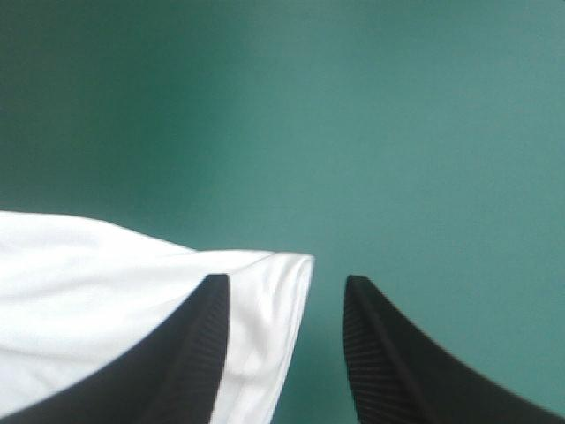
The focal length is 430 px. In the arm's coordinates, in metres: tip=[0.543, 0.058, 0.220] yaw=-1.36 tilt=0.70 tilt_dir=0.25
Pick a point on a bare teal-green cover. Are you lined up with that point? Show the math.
Bare teal-green cover: at (423, 132)
Going straight down, the gripper lands at: (288, 325)
Gap right in the picture ~ 0.086 m
Gap up in the picture ~ 0.122 m
Picture right, in the arm's axes = (cos(yaw), sin(yaw)) = (cos(-1.36), sin(-1.36)) = (0.209, -0.978)
Picture up, in the arm's axes = (-sin(yaw), cos(yaw)) = (0.978, 0.209)
Move = gap right * picture right + gap up * picture up = 0.086 * (0.209, -0.978) + 0.122 * (0.978, 0.209) = (0.137, -0.059) m
Target = tip + move = (0.543, 0.058) + (0.137, -0.059) = (0.680, -0.001) m
Length of the move = sqrt(0.137**2 + (-0.059)**2) = 0.149 m
Lined up (within 0.02 m)? 0.149 >= 0.02, so no
